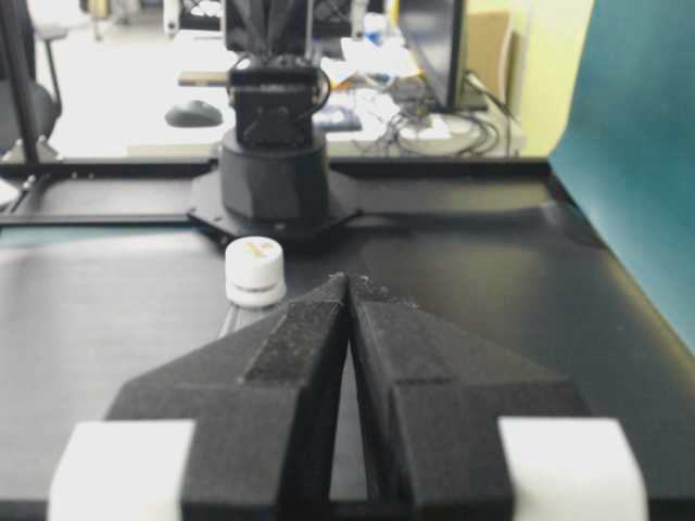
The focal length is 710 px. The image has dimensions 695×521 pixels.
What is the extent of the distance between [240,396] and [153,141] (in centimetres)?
107.4

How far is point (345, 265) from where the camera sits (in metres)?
0.767

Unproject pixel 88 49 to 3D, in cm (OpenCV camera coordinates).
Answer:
(-144.3, -125.8, 399.9)

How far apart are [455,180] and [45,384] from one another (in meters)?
0.611

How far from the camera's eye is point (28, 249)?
0.775 m

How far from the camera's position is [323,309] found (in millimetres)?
125

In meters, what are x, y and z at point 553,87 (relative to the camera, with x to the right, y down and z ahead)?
(0.671, -0.587, 2.253)

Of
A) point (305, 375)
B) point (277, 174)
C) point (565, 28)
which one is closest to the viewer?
point (305, 375)

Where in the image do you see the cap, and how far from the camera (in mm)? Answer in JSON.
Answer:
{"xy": [256, 269], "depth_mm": 372}

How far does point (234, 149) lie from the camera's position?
775 mm

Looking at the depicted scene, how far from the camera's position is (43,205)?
2.854ft

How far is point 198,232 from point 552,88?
1.751 metres

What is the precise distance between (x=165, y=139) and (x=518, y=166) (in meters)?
0.540

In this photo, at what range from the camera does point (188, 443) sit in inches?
3.09

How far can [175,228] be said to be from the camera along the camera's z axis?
32.63 inches

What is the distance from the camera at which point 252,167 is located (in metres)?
0.770

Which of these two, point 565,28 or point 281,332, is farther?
point 565,28

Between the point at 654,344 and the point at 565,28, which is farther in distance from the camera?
the point at 565,28
